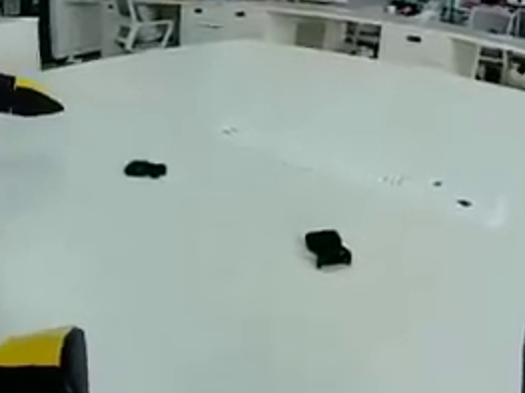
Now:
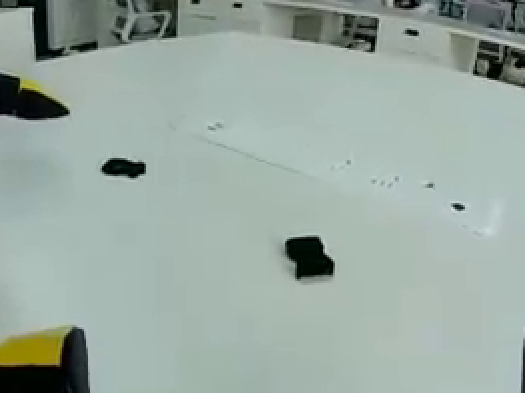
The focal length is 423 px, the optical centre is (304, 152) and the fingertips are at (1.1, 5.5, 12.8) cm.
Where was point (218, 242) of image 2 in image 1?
[239, 237]
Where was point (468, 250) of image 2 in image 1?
[473, 247]
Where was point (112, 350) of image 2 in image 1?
[116, 349]
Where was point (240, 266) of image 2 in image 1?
[253, 263]
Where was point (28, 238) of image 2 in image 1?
[32, 236]
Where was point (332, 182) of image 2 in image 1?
[345, 180]
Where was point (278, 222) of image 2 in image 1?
[295, 219]
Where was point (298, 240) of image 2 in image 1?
[316, 233]
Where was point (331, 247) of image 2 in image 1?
[348, 239]
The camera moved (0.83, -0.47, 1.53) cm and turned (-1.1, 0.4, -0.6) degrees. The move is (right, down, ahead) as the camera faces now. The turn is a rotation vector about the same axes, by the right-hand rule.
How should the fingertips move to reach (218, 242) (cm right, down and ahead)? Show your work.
Match in image 1: (239, 237)
Lens distortion: too large to triangulate
Depth ~ 22.8 cm
Right of the camera ~ -4.8 cm
Down from the camera ~ 5.0 cm
From the fingertips = (right, down, depth) - fingertips = (-4.8, 5.0, 22.8) - (1.1, 5.5, 12.8) = (-5.9, -0.5, 10.0) cm
Between the fingers? no
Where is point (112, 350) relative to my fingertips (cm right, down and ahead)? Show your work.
Match in image 1: (116, 349)
Lens distortion: too large to triangulate
Depth ~ 14.8 cm
Right of the camera ~ -7.9 cm
Down from the camera ~ 8.2 cm
From the fingertips = (right, down, depth) - fingertips = (-7.9, 8.2, 14.8) - (1.1, 5.5, 12.8) = (-9.0, 2.7, 2.0) cm
Between the fingers? no
